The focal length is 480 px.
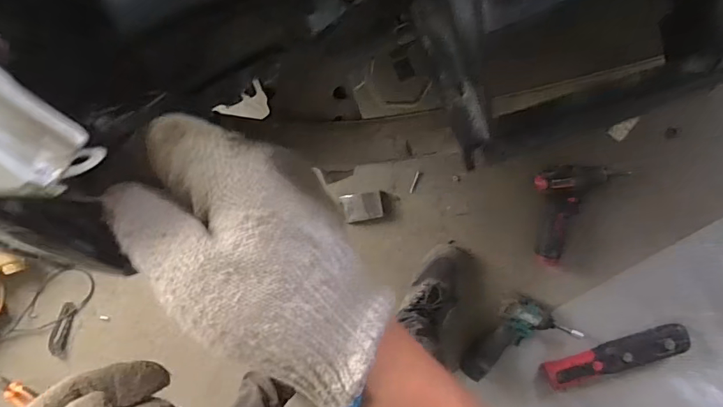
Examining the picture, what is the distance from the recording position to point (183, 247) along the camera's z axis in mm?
165

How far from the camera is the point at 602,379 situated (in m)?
1.03

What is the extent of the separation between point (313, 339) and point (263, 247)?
0.04 m

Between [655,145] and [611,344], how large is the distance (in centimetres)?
42.8

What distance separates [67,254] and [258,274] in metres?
0.09

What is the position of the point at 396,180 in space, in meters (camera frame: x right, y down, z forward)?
(0.075, -0.050, 1.032)

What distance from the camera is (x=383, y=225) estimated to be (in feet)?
3.47

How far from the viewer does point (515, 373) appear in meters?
1.03

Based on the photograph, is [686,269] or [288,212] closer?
[288,212]

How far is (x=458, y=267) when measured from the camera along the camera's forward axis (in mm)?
1055

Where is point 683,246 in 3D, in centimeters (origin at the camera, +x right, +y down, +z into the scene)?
(66.7, 8.9, 99.0)

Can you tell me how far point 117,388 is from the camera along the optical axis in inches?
10.81

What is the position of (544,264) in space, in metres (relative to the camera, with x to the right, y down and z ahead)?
(0.391, 0.130, 1.021)

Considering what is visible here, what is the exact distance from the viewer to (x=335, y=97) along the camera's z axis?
42.0cm

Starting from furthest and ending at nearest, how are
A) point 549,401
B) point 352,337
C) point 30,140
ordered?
point 549,401 → point 352,337 → point 30,140

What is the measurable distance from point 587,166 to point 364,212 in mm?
474

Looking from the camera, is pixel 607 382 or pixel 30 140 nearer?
pixel 30 140

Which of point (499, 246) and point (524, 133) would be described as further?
point (499, 246)

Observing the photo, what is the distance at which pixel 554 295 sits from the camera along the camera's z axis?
1.04 m

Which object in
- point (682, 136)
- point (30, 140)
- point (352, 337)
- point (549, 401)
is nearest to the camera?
point (30, 140)

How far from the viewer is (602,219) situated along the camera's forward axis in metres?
0.99

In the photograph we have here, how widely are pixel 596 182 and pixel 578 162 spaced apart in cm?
5.5

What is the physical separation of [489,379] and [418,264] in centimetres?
28.2
